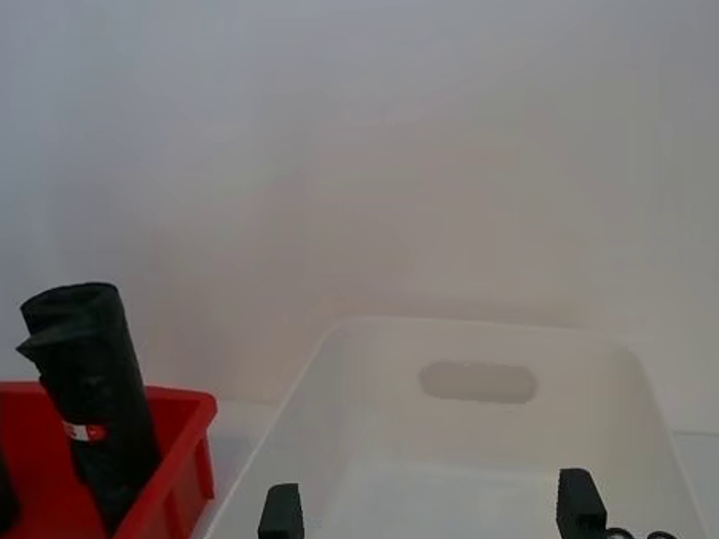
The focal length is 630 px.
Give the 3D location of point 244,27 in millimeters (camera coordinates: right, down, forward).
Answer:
(-74, -156, 422)

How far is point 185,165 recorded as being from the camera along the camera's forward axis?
18.35 inches

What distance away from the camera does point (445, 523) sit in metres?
0.388

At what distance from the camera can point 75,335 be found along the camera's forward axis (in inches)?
12.96

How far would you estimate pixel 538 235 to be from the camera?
1.428 ft

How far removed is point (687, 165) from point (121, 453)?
392 mm

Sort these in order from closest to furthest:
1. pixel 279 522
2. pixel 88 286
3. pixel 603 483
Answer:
1. pixel 279 522
2. pixel 88 286
3. pixel 603 483

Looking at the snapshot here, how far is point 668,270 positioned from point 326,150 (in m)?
0.255

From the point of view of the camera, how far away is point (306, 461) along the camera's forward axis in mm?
360

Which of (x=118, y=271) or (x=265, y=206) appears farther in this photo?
(x=118, y=271)

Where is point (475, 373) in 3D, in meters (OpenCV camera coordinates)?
(0.078, 0.070, 0.414)

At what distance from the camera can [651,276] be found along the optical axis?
0.431 m

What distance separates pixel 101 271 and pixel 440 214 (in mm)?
273

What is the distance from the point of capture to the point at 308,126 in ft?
1.437

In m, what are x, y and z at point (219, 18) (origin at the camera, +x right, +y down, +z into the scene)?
(-0.090, -0.162, 0.423)

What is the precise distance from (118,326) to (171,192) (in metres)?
0.158

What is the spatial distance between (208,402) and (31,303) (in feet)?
0.399

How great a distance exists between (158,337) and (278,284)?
0.118 metres

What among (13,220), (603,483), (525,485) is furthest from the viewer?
(13,220)

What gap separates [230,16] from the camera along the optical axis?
42.1cm

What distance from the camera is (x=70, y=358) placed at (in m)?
0.333

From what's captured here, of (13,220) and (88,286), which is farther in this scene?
(13,220)

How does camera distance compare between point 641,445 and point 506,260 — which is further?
point 506,260
